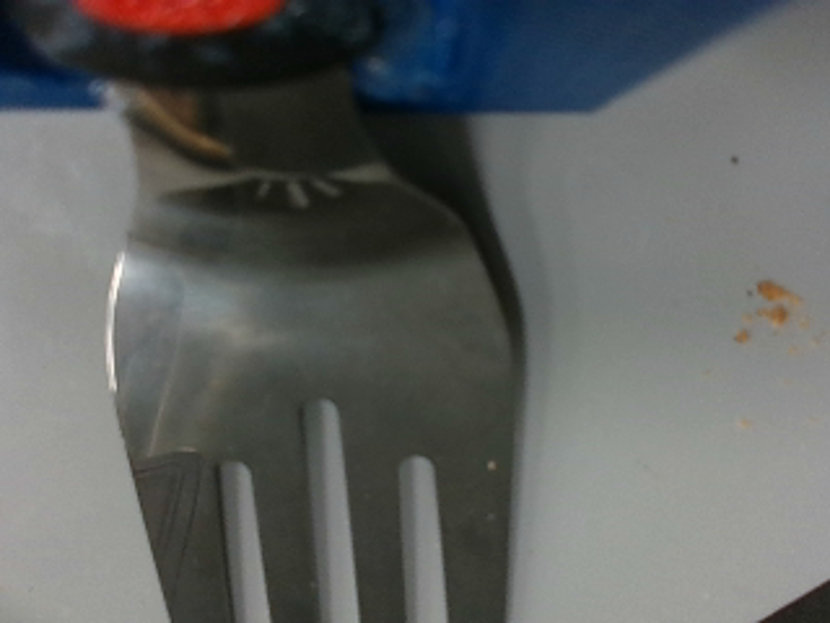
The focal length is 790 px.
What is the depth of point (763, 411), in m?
0.09
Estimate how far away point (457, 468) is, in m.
0.09
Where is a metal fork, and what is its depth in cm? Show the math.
Position in the image: (289, 279)
Edges: (110, 347), (509, 347)
Apparent size = 509 - 110 = 399 px
Real size ≈ 4.0 cm
Depth = focal length · real size / apparent size = 790 · 4.0 / 399 = 7.9 cm
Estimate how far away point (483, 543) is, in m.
0.09
